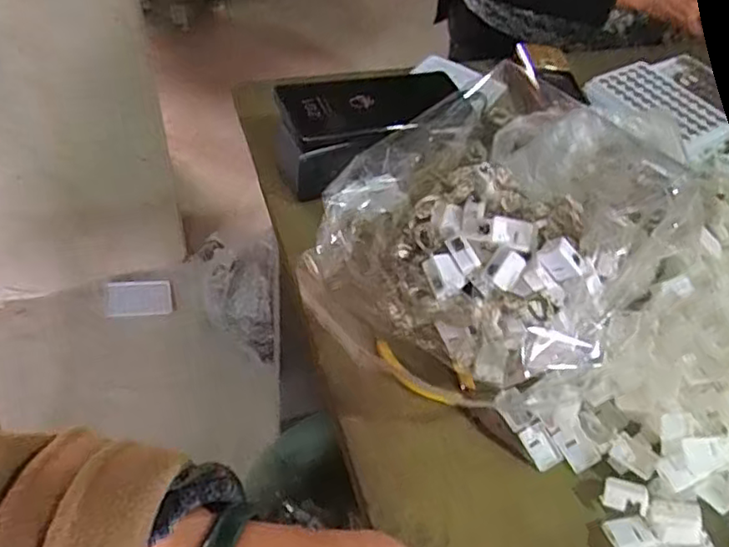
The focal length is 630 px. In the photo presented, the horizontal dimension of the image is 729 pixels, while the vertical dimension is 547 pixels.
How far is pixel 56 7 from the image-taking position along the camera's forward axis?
85.7 centimetres

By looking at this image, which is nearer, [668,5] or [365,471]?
[365,471]

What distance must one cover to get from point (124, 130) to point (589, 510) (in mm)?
928

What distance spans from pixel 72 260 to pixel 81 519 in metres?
1.086

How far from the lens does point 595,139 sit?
1.642ft

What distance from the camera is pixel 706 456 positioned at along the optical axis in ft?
1.221

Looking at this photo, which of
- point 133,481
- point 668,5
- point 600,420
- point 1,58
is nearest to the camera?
point 133,481

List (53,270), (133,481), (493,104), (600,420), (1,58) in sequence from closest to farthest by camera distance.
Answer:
(133,481), (600,420), (493,104), (1,58), (53,270)

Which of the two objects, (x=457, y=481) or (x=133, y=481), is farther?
(x=457, y=481)

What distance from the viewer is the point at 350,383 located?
1.409 ft

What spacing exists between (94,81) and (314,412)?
60.6 centimetres

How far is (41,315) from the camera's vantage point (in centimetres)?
126.5

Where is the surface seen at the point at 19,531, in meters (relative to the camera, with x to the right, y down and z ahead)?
(-0.134, 0.100, 0.244)

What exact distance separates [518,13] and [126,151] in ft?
2.224

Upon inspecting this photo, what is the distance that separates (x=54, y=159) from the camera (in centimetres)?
102.9

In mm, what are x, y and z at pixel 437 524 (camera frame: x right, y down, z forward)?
(45, 152, 381)

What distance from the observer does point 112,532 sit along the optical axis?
0.799ft

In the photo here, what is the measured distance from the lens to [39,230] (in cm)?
113.9

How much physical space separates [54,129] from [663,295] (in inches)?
35.98

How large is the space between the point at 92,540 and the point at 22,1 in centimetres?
82.5

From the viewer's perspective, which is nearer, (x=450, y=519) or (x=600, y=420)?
(x=450, y=519)

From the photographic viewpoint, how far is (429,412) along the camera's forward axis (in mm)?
422

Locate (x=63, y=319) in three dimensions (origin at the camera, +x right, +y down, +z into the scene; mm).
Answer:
(-611, 93, 1268)
